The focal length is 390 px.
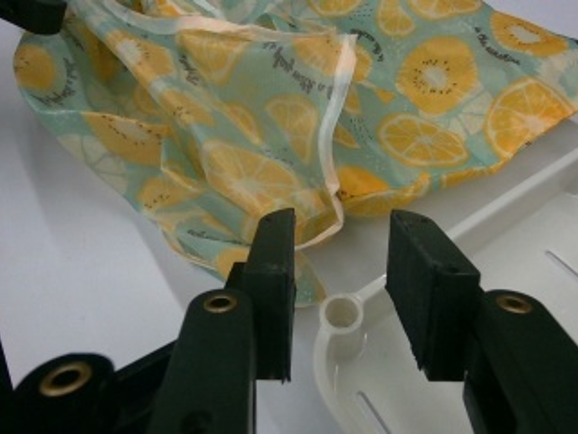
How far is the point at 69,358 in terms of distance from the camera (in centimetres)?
6.4

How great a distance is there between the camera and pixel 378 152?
0.190 meters

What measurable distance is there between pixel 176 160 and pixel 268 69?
6.5 centimetres

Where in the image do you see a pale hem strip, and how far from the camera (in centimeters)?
(327, 125), 15.9 centimeters

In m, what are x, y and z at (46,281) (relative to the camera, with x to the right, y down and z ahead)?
(-0.126, 0.033, 0.208)

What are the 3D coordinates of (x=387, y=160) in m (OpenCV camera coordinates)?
(0.048, -0.028, 0.188)

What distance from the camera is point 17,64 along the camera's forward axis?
0.218m

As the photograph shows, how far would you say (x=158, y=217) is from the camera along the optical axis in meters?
0.195

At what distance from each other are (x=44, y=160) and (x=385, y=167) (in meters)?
0.218

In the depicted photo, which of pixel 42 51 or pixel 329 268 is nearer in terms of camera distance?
pixel 329 268

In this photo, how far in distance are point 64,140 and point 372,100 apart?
161 millimetres

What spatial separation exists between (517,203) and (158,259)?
0.596 ft

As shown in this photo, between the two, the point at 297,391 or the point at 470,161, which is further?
the point at 470,161

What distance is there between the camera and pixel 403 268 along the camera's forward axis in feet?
0.295

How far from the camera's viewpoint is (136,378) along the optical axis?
0.068 metres

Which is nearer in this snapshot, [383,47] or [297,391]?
[297,391]

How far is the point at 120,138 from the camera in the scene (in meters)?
0.201

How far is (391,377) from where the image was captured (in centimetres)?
16.7
